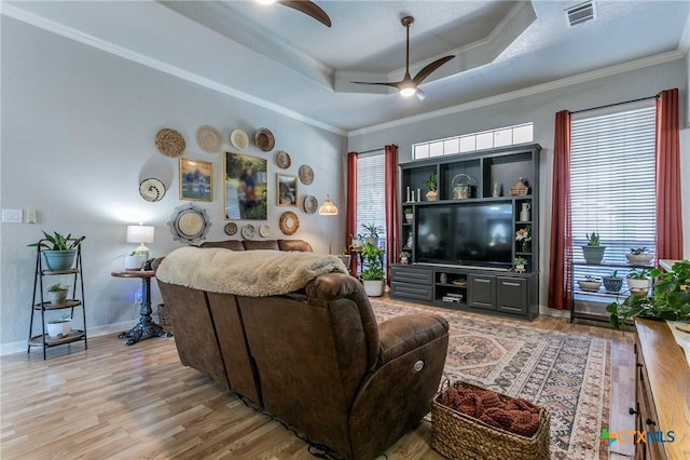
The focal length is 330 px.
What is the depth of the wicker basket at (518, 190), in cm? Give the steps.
Edge pixels: (508, 190), (530, 190)
True span: about 30.2 cm
Apparent span = 530 - 508 = 22 px
Depth = focal length * true span / apparent span = 330 * 30.2 / 22 = 453.0 cm
